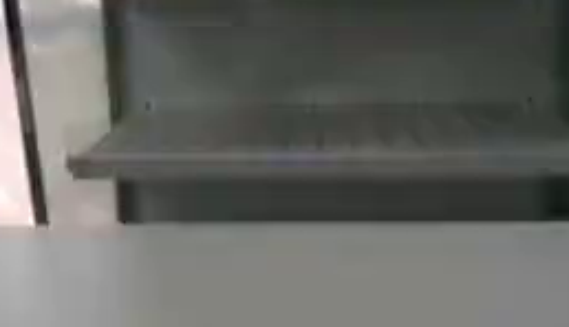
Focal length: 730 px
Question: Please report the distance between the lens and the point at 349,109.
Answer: 1.510 metres.

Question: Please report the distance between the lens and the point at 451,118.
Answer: 1.424 metres.

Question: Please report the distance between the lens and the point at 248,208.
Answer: 1.577 metres.

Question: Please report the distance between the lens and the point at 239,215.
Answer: 1.580 metres.

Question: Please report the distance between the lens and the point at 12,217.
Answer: 1.907 metres.

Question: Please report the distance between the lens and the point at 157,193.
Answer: 1.591 metres.

